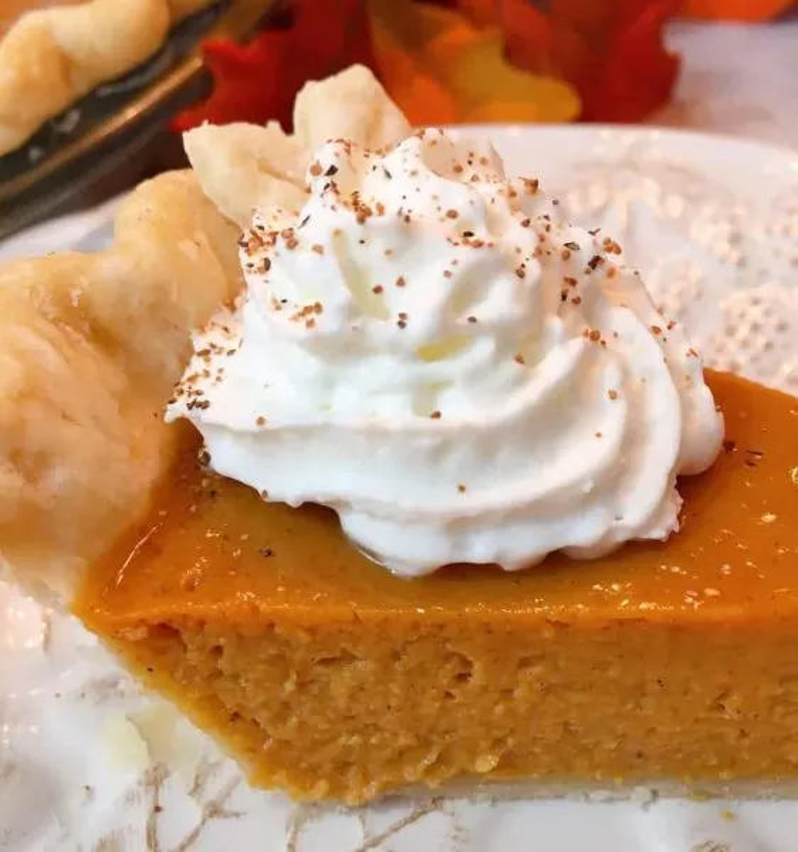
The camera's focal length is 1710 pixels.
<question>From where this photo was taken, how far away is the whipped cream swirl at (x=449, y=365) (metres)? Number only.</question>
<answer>0.176</answer>
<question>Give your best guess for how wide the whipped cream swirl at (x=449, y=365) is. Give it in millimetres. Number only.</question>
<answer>52</answer>
